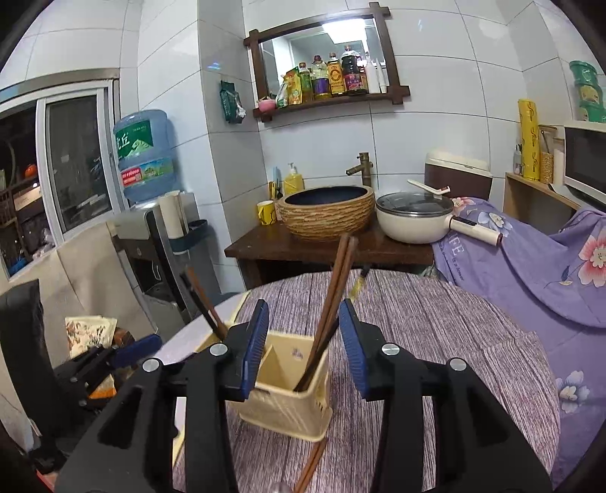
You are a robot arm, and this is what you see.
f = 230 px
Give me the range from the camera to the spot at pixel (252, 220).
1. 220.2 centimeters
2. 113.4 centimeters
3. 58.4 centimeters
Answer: 2
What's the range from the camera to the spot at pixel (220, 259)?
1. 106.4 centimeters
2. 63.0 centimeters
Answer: 1
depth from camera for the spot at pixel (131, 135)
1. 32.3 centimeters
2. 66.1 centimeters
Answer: 2
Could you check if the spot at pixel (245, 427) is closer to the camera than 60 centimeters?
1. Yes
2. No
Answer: 1
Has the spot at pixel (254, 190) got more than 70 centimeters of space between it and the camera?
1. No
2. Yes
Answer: 2
